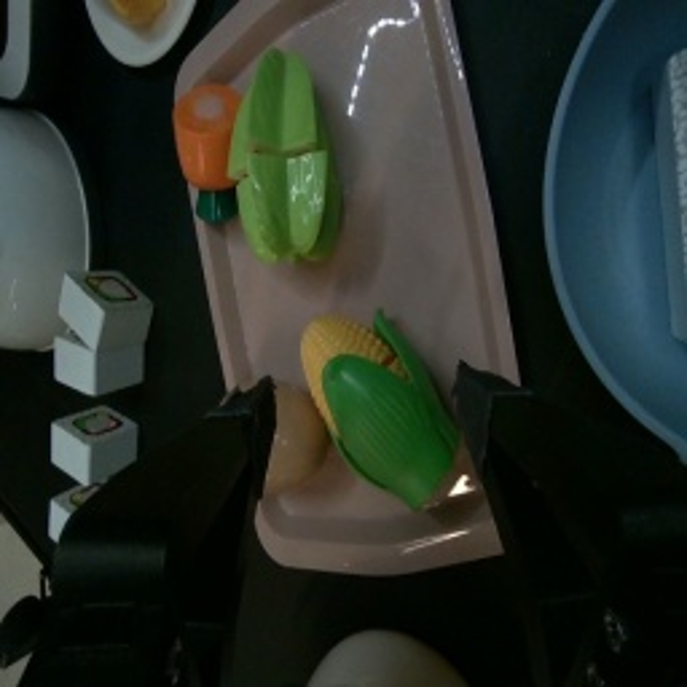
In three-dimensional space, how far apart are point (205, 403) and point (430, 449)?
Answer: Roughly 18.1 cm
Depth reading at point (205, 403)?
Answer: Roughly 30.9 cm
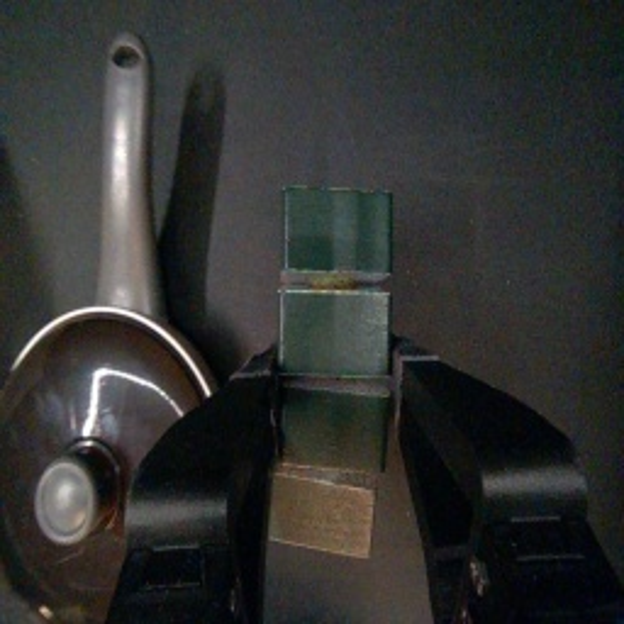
In three-dimensional space, how far apart are the pan at pixel (86, 427) and point (98, 118)?
Answer: Roughly 12.3 cm
Depth reading at point (123, 383)?
Answer: Roughly 15.3 cm
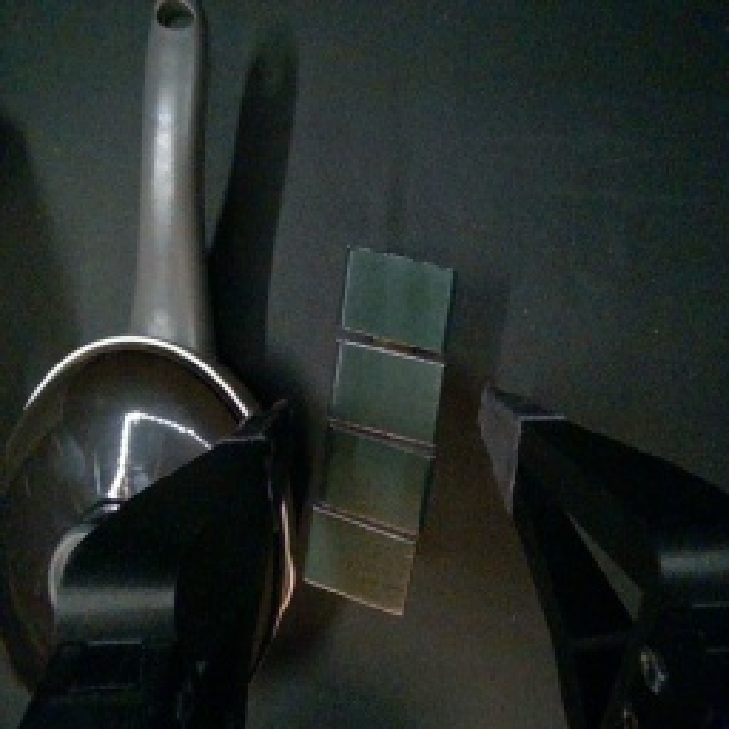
In three-dimensional space, how far apart are point (511, 676) and point (294, 169)?
Answer: Roughly 16.8 cm
Depth reading at point (670, 451)?
Answer: Roughly 15.8 cm
